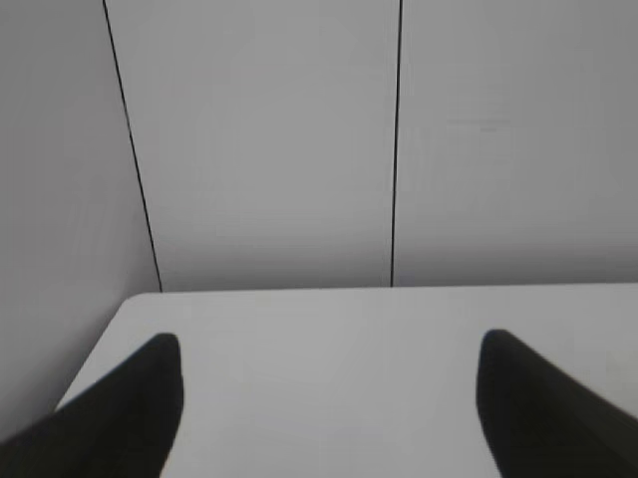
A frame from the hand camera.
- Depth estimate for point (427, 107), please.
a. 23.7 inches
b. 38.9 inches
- a
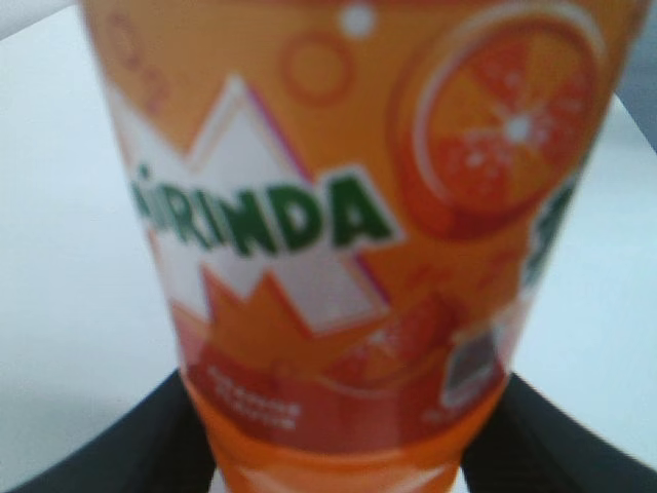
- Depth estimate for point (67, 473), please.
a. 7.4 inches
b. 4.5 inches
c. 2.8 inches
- c
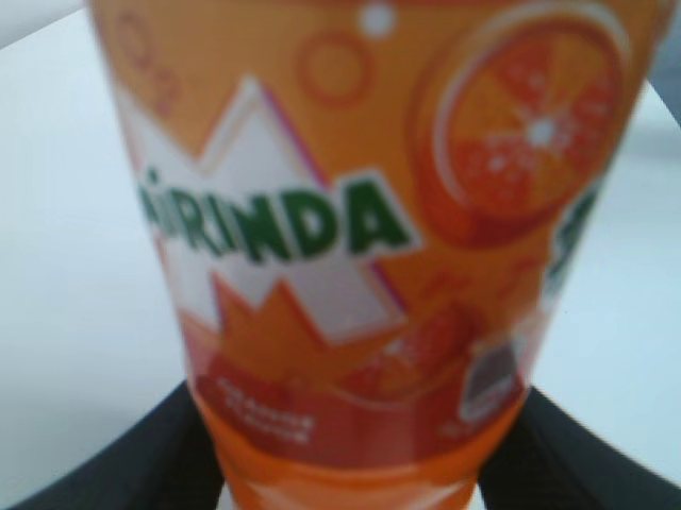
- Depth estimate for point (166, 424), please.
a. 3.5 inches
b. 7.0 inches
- a
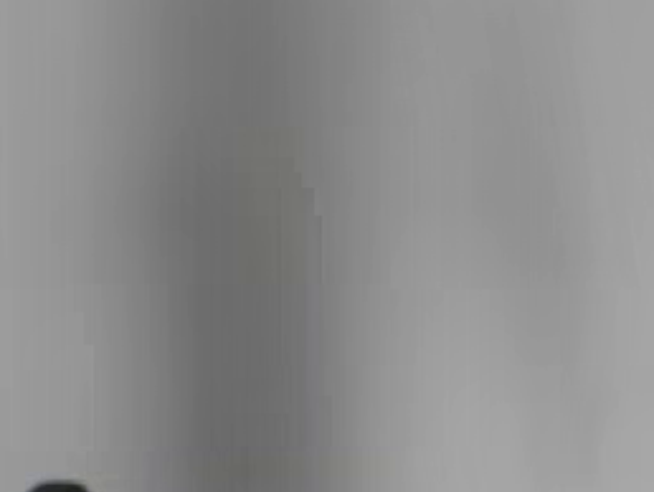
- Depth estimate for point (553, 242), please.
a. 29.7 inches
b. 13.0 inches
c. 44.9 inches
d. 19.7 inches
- b
